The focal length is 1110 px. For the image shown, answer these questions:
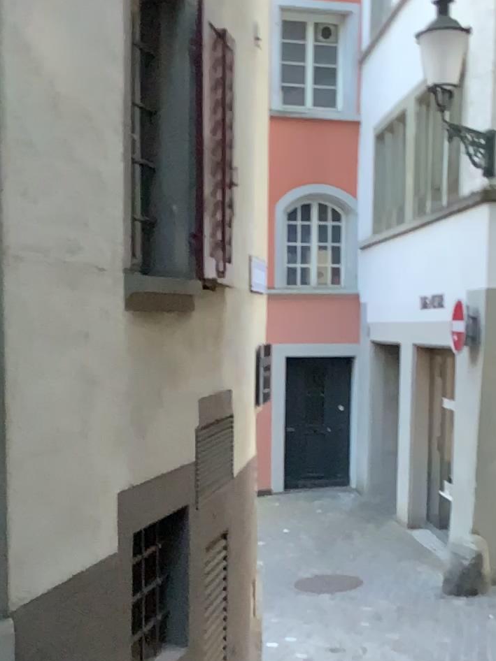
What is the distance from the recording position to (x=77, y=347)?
12.3 feet

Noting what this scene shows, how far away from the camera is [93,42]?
13.1 ft

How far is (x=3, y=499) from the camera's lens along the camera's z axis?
3.24 meters

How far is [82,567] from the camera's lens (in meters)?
3.86

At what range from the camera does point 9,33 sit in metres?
3.17

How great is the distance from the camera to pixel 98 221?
3.98m

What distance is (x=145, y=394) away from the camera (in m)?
4.67

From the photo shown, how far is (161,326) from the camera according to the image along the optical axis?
4.82 metres
